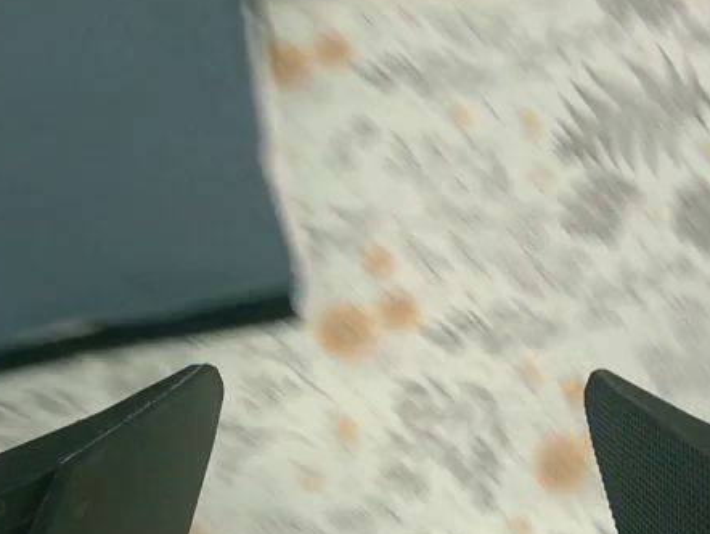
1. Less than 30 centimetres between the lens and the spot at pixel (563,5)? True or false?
false
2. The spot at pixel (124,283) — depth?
38.3 centimetres
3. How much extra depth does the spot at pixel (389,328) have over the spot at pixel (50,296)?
6.9 centimetres
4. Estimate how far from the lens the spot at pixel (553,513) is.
42.8 centimetres
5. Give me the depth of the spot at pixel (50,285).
38.0 centimetres
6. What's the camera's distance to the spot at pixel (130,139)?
39.9 centimetres
